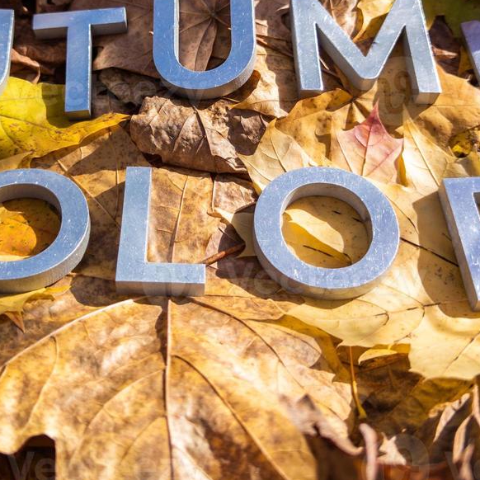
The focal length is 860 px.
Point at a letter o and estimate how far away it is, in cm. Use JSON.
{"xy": [317, 275], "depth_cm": 23.7}
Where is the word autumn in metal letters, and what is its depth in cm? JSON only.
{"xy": [138, 182], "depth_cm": 25.5}
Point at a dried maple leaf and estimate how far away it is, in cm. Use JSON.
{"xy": [421, 268], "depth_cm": 24.4}
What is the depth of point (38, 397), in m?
0.214
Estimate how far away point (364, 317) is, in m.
0.228
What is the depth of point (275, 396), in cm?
21.3
